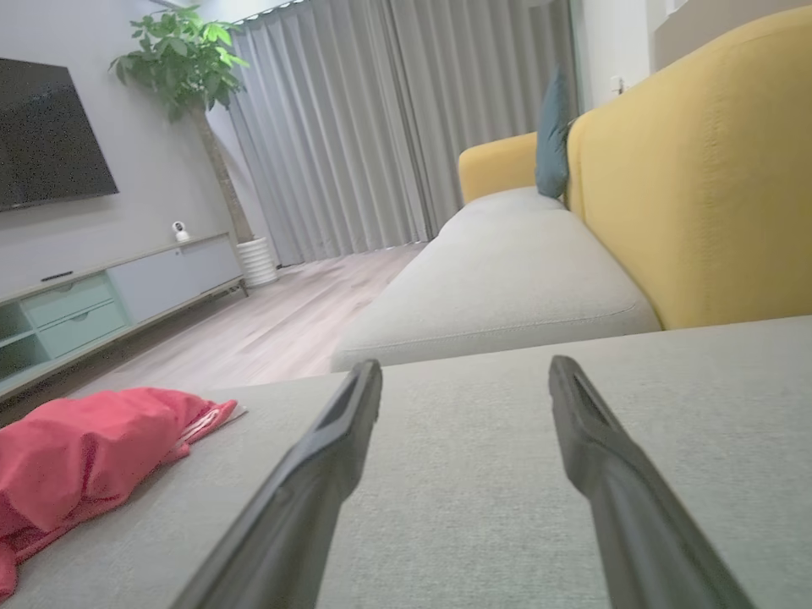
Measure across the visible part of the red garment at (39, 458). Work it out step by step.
True span ≈ 9.6 cm
Edge pixels: (11, 423), (88, 519)
Apparent span = √((88 − 11)² + (519 − 423)²) = 123 px
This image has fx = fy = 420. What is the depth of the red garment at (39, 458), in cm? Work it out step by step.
Depth = focal length × true span / apparent span = 420 × 9.6 / 123 = 32.8 cm
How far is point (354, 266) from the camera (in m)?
3.370
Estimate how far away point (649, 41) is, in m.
1.507
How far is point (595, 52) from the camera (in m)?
2.503
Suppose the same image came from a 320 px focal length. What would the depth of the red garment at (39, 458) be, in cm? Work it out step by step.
Depth = focal length × true span / apparent span = 320 × 9.6 / 123 = 25.0 cm
